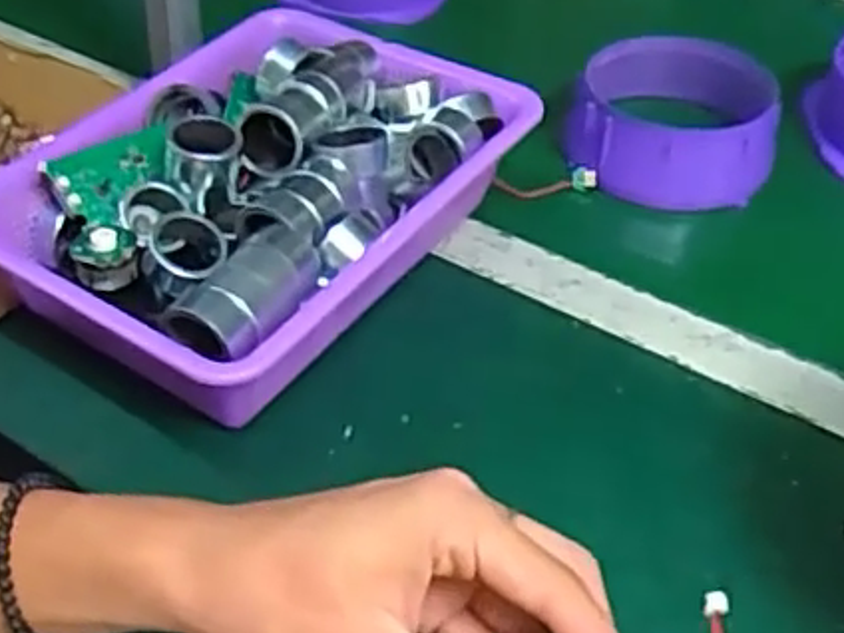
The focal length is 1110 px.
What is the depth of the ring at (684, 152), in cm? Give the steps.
Edge pixels: (563, 123), (779, 123)
Actual span ≈ 13.2 cm
Apparent span = 779 − 563 = 216 px
Distance = focal length × actual span ÷ apparent span = 1110 × 13.2 ÷ 216 = 67.8 cm
